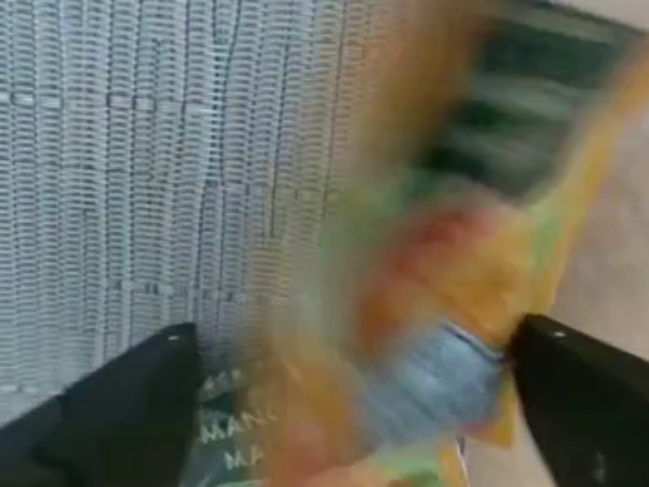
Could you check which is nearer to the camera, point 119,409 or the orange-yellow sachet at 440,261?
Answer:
Point 119,409.
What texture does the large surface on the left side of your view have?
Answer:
It has a woven, ribbed texture made of many fine rows.
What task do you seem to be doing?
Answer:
I seem to be handling a colourful printed packet with my gripper.
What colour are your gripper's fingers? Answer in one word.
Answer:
Black
